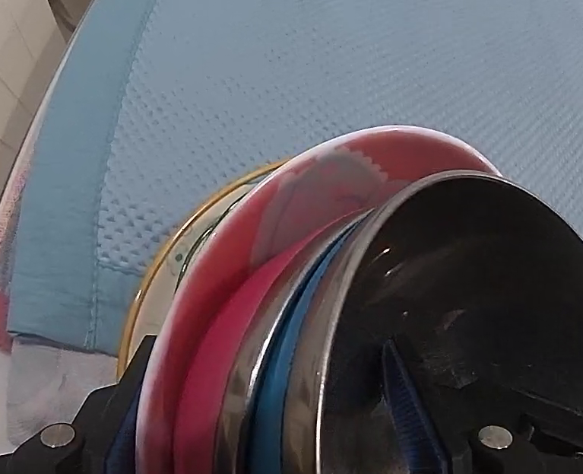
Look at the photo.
**Question:** closer one? the spot at pixel (x=493, y=77) / the spot at pixel (x=486, y=237)
**Answer:** the spot at pixel (x=486, y=237)

**Question:** closer one? the spot at pixel (x=14, y=236) / the spot at pixel (x=174, y=45)
**Answer:** the spot at pixel (x=14, y=236)

**Question:** closer one? the spot at pixel (x=106, y=202) / the spot at pixel (x=471, y=422)
**Answer:** the spot at pixel (x=471, y=422)

**Question:** Need depth of the spot at pixel (x=219, y=186) from the camera. In inches, please. Round it.
**Answer:** 8 inches

**Question:** The spot at pixel (x=106, y=202) and the spot at pixel (x=174, y=45): distance? In inches, please. Round it.
**Answer:** 4 inches

**Question:** How far is the spot at pixel (x=493, y=77) away from the spot at pixel (x=486, y=237)? In inches, please. Round it.
**Answer:** 9 inches

